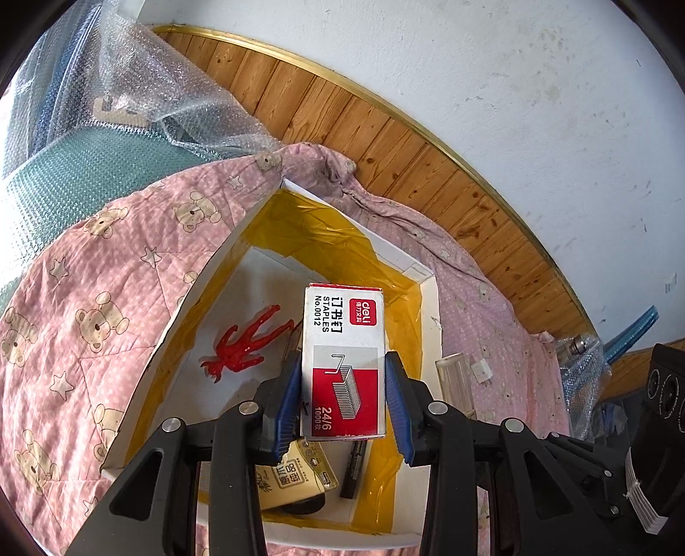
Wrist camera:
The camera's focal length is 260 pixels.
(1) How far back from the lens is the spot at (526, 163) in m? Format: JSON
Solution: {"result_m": 0.442}
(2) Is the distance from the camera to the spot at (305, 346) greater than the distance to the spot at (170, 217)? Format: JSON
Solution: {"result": false}
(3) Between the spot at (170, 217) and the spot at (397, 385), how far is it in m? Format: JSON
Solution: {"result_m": 0.320}
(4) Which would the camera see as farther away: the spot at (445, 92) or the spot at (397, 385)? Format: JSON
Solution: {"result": "spot at (445, 92)"}
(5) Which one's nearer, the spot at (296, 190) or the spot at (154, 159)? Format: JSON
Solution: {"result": "spot at (296, 190)"}
